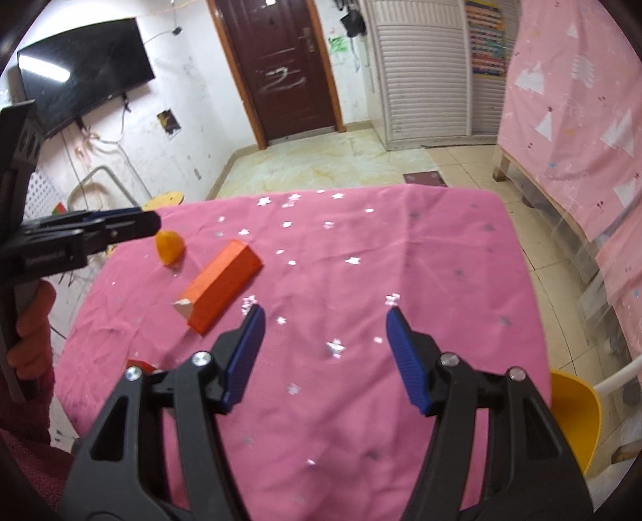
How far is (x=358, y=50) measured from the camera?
1.504 meters

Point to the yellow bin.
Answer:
(576, 421)

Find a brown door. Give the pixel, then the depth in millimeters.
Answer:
(276, 67), 1788 millimeters

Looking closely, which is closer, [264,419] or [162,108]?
[264,419]

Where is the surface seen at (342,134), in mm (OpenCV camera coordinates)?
(165, -1141, 2198)

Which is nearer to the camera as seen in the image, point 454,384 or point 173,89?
point 454,384

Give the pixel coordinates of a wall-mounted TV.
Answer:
(84, 67)

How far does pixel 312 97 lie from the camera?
6.654 feet

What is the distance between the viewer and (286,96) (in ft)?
6.618

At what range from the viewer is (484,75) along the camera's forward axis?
1255mm

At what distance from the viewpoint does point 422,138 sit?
1718 millimetres

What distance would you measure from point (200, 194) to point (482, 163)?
2.188 meters

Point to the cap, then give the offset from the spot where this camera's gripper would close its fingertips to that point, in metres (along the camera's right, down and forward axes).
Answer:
(170,246), offset (-0.183, -0.044, 0.120)

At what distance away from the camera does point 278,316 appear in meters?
0.187

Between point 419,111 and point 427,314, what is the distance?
1895mm

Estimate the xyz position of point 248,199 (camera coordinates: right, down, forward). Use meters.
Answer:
(-0.101, -0.069, 0.306)

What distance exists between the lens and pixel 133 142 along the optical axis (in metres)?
0.992

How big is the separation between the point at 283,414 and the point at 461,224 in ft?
0.712

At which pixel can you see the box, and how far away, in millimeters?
(224,286), 204 millimeters

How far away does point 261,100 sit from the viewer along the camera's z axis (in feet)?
6.626

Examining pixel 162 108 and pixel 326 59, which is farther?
pixel 326 59
